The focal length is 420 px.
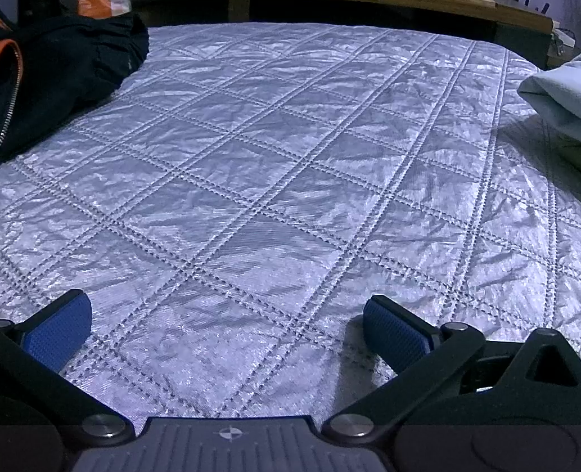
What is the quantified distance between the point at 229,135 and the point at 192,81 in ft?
0.275

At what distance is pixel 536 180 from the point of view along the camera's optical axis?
25.2 centimetres

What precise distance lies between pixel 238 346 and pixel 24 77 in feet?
0.695

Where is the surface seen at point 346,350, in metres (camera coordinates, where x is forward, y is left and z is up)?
(0.146, -0.021, -0.041)

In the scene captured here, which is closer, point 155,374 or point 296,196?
point 155,374

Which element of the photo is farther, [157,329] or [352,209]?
[352,209]

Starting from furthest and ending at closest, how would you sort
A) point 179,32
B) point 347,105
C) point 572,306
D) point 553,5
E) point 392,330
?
point 553,5 → point 179,32 → point 347,105 → point 572,306 → point 392,330

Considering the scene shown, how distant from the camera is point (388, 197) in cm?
21.5

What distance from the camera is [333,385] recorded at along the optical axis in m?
0.135

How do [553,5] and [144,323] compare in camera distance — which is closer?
[144,323]

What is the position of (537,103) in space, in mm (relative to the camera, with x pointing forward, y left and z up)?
(280, -199, 99)

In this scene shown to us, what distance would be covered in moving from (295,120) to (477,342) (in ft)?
0.671

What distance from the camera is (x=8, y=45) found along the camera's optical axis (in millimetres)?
198

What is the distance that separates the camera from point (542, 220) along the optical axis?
8.62 inches

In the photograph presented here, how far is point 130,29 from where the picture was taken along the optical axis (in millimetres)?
288

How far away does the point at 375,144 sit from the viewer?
9.98 inches

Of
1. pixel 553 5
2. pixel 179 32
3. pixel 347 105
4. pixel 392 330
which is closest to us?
pixel 392 330

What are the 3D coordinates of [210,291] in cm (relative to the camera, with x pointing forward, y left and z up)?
(15.8, 3.0, -2.1)

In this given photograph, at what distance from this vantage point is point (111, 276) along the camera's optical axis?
155 mm

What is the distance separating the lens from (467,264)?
7.30 inches

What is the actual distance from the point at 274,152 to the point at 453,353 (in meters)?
0.170

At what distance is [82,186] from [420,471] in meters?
0.197

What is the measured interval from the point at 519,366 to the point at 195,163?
18.4 centimetres
